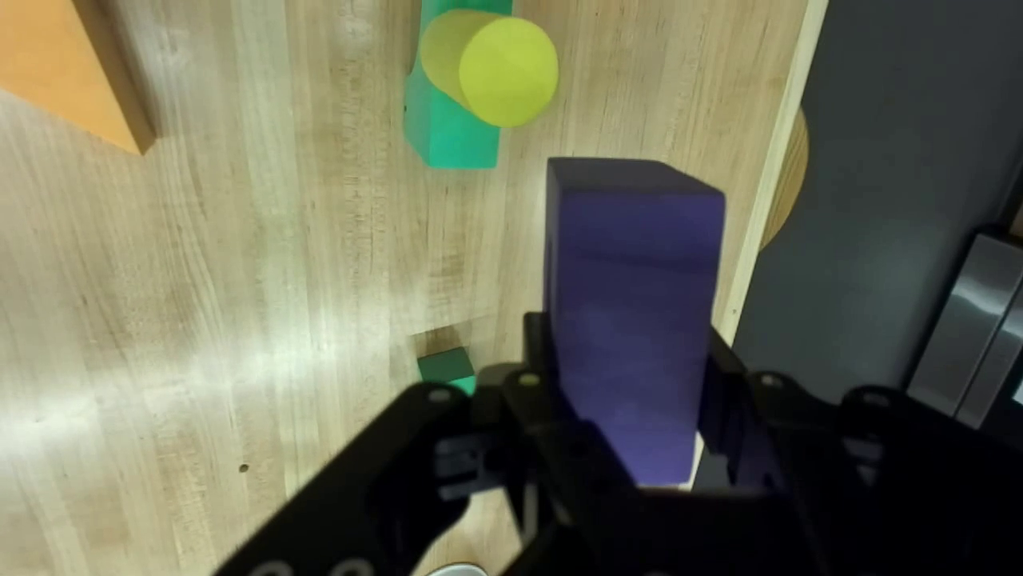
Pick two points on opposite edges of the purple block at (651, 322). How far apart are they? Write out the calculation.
True size ≈ 3.9 cm
Opposite edges: (550, 318), (710, 325)
Size in pixels = √((710 − 550)² + (325 − 318)²) = 160 px
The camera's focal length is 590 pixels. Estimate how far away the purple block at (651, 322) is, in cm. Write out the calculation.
Distance from the camera = focal length × true size / size in pixels = 590 × 3.9 / 160 = 14.4 cm
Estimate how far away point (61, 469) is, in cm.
38.7
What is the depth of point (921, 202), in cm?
200.5
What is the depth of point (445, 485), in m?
0.116
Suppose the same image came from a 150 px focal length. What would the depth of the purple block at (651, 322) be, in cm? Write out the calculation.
Distance from the camera = focal length × true size / size in pixels = 150 × 3.9 / 160 = 3.7 cm
